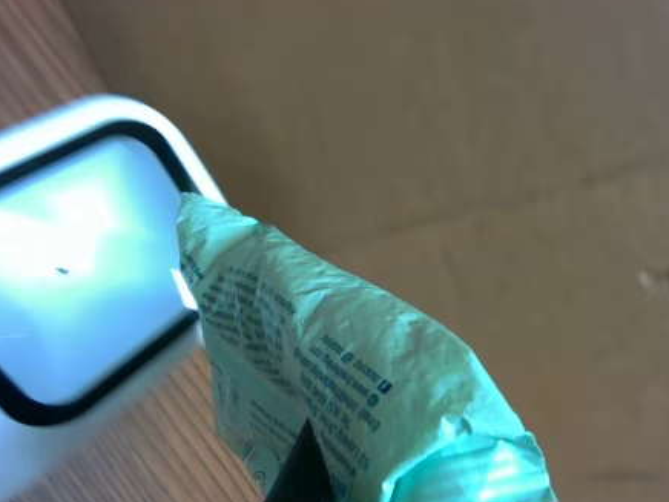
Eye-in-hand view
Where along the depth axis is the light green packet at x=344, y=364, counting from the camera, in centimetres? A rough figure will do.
Around 8 cm

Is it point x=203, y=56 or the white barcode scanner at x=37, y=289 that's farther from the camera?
Point x=203, y=56

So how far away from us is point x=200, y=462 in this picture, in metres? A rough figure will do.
Around 0.26 m

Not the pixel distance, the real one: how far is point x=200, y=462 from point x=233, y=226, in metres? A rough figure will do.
Around 0.18 m

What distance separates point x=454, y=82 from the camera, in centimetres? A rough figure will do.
Around 20 cm

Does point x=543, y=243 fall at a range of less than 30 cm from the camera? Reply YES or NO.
YES

